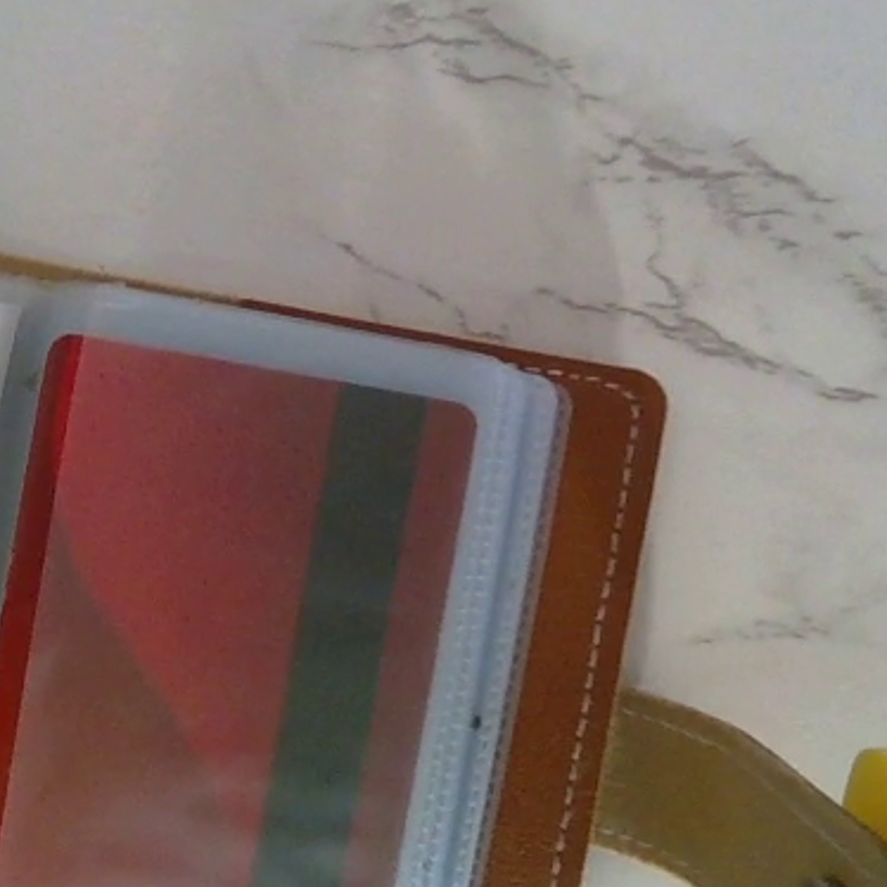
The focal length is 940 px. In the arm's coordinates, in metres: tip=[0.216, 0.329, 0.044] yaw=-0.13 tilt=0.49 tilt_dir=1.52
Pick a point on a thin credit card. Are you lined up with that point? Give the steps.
Thin credit card: at (224, 610)
Spot straight below the gripper: (391, 745)
Offset right in the picture ≈ -0.020 m
Offset up in the picture ≈ 0.016 m
Picture right, in the arm's axes = (cos(yaw), sin(yaw)) = (cos(-0.13), sin(-0.13)) = (0.992, -0.130)
Picture up, in the arm's axes = (-sin(yaw), cos(yaw)) = (0.130, 0.992)
Move = offset right · picture right + offset up · picture up = -0.020 · (0.992, -0.130) + 0.016 · (0.130, 0.992) = (-0.018, 0.018) m
New position = tip + move = (0.216, 0.329) + (-0.018, 0.018) = (0.198, 0.347) m
Distance to move = √((-0.018)² + 0.018²) = 0.025 m
Lined up (within 0.02 m)? 0.025 ≥ 0.02, so no
